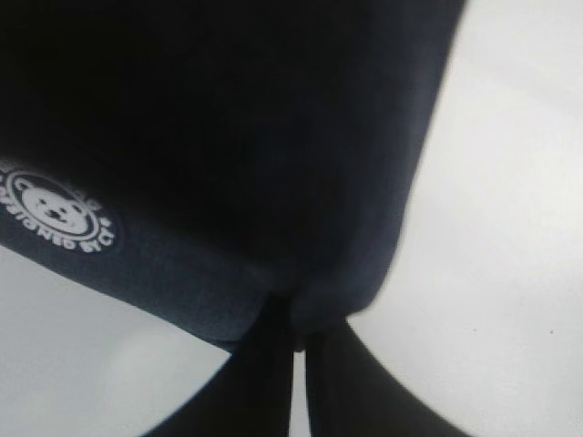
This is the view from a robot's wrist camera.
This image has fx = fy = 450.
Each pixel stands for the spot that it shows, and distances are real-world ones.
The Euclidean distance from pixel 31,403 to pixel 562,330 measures 11 inches.
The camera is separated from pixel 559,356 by 10 inches.
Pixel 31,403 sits 8 inches from the camera.
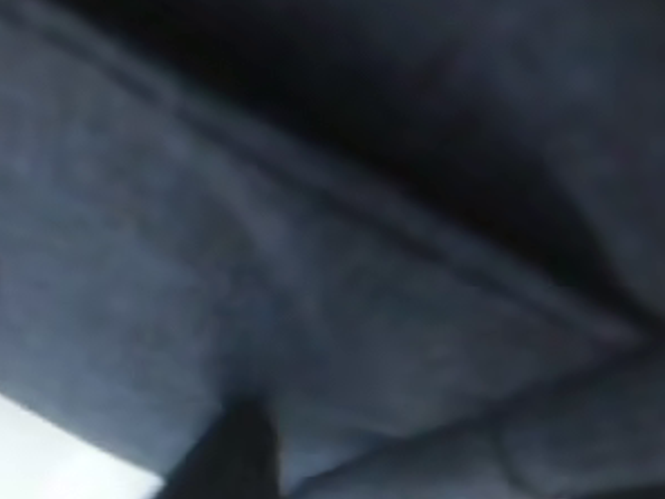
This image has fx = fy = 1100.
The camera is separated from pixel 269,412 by 5 inches.
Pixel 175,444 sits 6 inches from the camera.
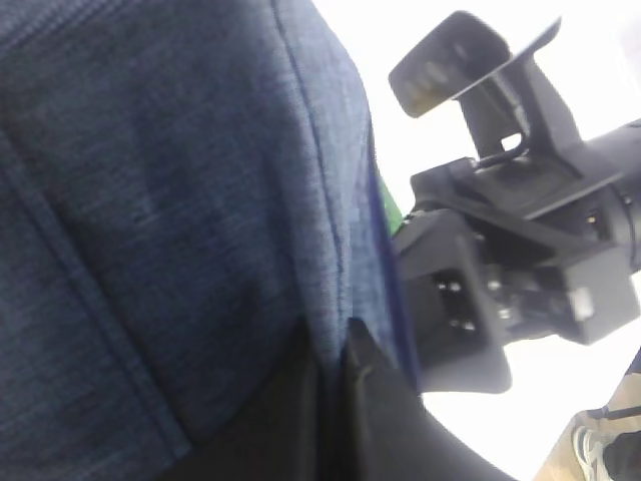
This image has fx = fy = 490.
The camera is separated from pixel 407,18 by 18 inches.
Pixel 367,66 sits 17 inches from the camera.
